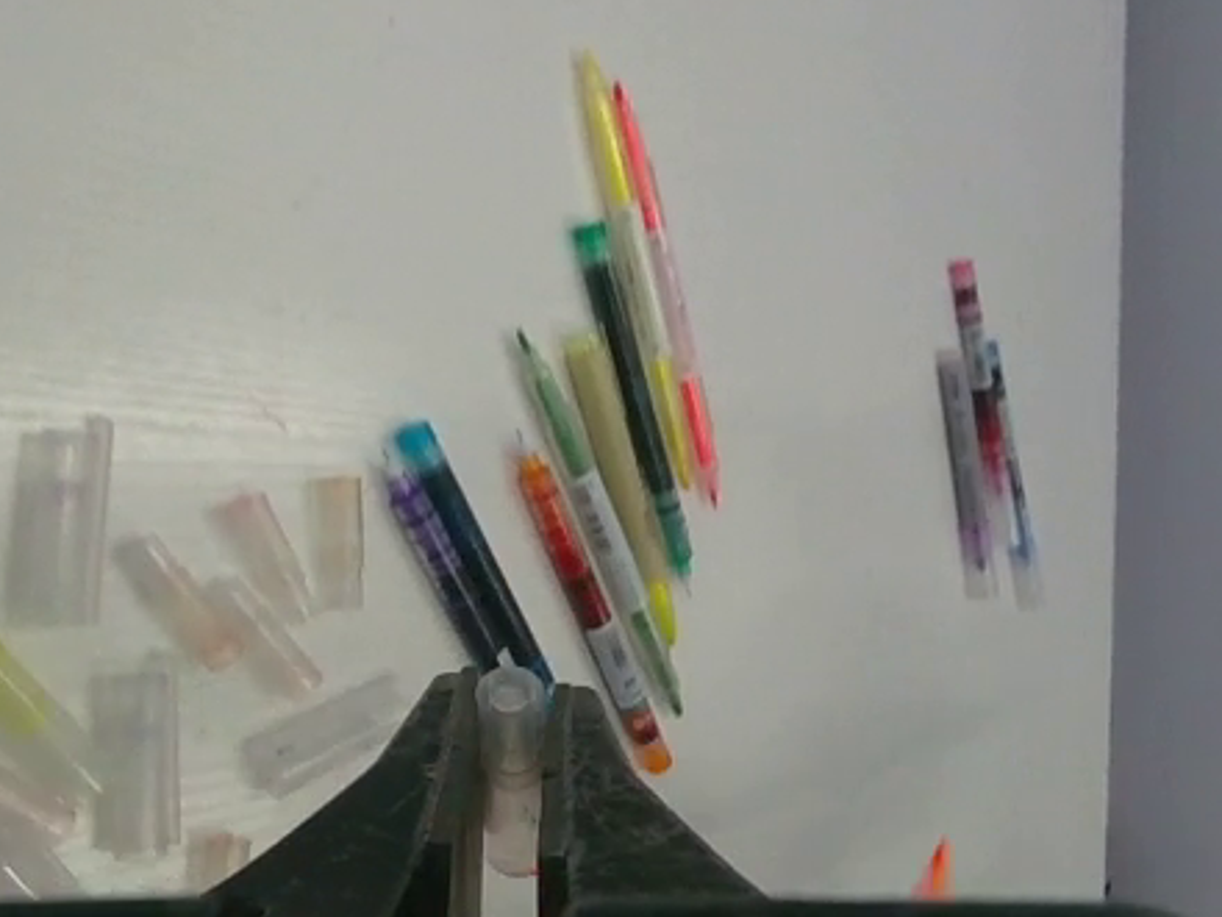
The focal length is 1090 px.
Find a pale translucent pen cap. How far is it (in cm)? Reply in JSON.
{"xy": [251, 526], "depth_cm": 25.1}
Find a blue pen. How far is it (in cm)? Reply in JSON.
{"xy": [417, 443], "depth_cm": 27.9}
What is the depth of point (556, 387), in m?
0.309
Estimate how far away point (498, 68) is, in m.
0.296
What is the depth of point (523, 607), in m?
0.312
